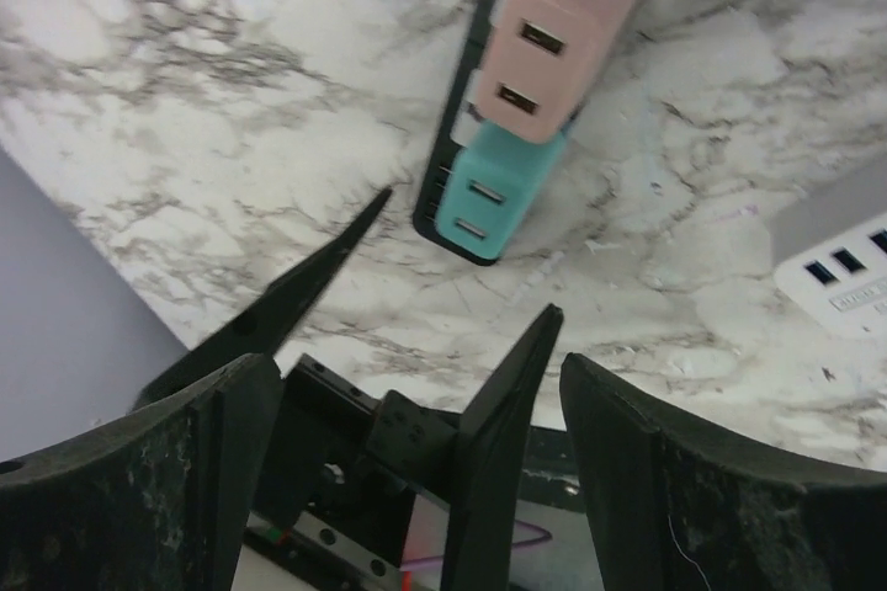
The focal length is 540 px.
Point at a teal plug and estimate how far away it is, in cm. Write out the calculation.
Location: (502, 166)
Opposite edges: (459, 154), (533, 198)
Span in pixels = √((533 − 459)² + (198 − 154)²) = 86 px
Real span ≈ 2.7 cm
Depth = focal length × real span / span in pixels = 540 × 2.7 / 86 = 17.0 cm
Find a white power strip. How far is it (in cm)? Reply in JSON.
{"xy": [860, 239], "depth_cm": 17.9}
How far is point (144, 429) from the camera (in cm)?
9.1
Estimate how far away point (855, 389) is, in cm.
26.1
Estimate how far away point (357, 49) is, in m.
0.243
